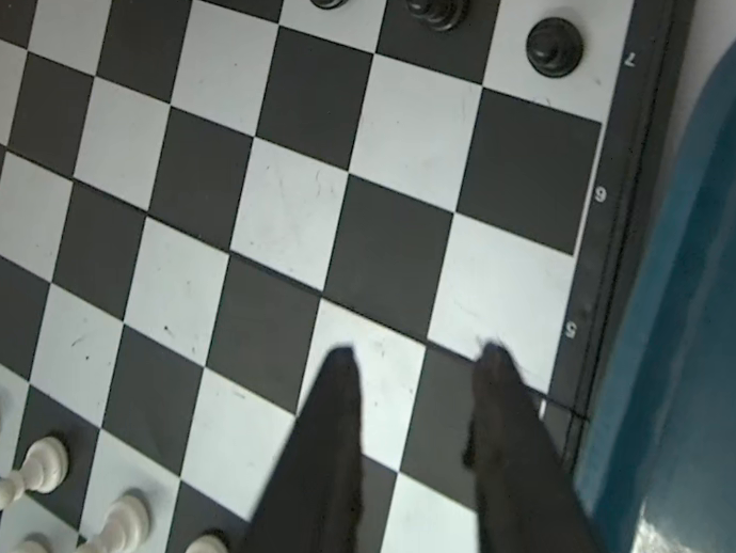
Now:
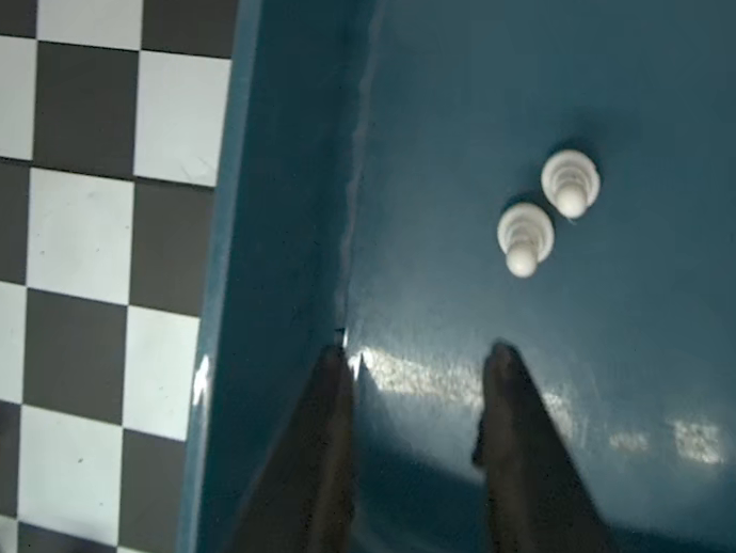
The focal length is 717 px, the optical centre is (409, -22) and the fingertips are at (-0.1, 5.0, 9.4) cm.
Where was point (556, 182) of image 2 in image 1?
out of view
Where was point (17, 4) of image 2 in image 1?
[335, 132]
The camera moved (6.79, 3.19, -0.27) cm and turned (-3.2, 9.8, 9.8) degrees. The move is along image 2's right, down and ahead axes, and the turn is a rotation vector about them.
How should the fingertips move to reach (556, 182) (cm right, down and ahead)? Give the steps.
Match in image 1: out of view, so can't triangulate
Depth ~ 19.8 cm
Right of the camera ~ 4.1 cm
Down from the camera ~ 5.3 cm
Offset = (right, down, depth) - fingertips = (4.1, 5.3, 19.8) - (-0.1, 5.0, 9.4) = (4.2, 0.3, 10.4) cm
Between the fingers? no
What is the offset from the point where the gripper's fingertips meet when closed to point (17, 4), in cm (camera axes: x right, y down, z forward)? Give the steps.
Match in image 1: (335, 132)
Lens distortion: small
Without the rotation = (335, 132) rotated by (3.2, -9.8, -9.8) degrees = (235, 116)
Parallax in x = 235 - 17 = 218 px
Pixels from centre = 235 - 409 = -174 px
Depth = (focal length * move right - pixels from centre * move ahead) / parallax = (717 * 6.79 - (-174) * (-0.27)) / 218 = (4868.43 - 46.98) / 218 = 4821.45 / 218 = 22.1 cm
Right of the camera = (x - centre x) * depth / focal length = (17 - 409) * 22.1 / 717 = -12.1 cm
Down from the camera = (y - centre y) * depth / focal length = (4 - (-22)) * 22.1 / 717 = 0.8 cm
Offset = (right, down, depth) - fingertips = (-12.1, 0.8, 22.1) - (-0.1, 5.0, 9.4) = (-12.0, -4.2, 12.7) cm
Between the fingers? no
